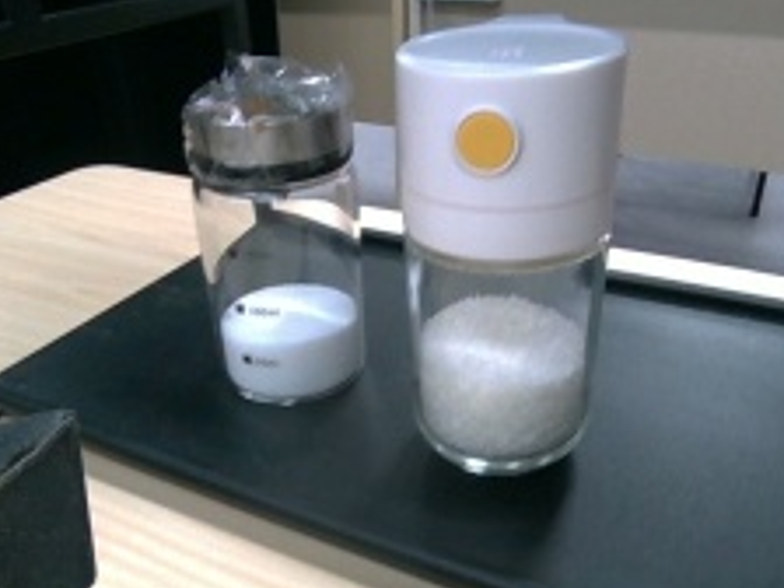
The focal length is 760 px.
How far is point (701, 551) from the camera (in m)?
0.223
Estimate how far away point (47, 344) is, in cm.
33.2
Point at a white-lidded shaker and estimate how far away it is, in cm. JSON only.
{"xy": [509, 229], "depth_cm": 19.5}
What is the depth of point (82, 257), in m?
0.441
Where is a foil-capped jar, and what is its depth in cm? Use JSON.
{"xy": [274, 229], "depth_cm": 25.1}
